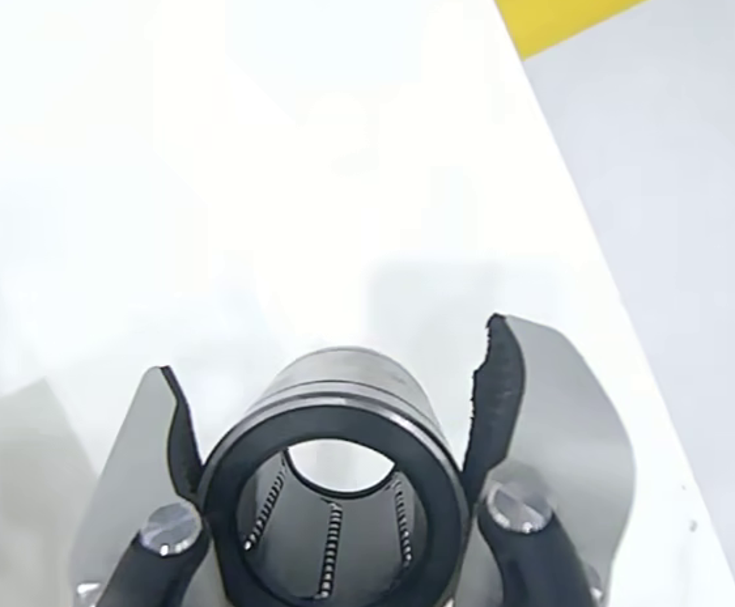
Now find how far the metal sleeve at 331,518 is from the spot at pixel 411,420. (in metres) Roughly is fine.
They're about 0.04m apart.
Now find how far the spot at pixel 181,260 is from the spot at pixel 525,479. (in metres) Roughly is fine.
They're about 0.19m apart.
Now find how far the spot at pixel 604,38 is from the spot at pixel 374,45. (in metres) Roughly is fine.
They're about 0.70m apart.
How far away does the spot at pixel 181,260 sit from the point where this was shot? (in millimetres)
Its depth is about 239mm.
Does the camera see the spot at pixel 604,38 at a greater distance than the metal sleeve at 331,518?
yes
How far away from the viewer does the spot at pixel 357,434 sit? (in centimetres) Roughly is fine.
I'd say 10cm.
